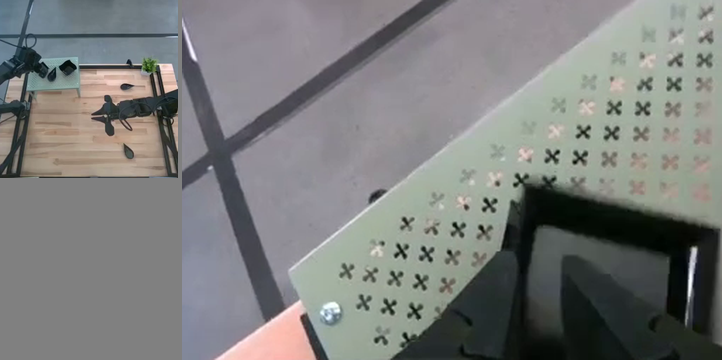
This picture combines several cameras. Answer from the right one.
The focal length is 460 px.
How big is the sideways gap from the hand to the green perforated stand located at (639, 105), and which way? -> 4.4 centimeters to the right.
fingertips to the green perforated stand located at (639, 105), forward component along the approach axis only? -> 8.7 centimeters.
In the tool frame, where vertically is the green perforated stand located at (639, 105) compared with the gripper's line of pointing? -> 2.6 centimeters up.
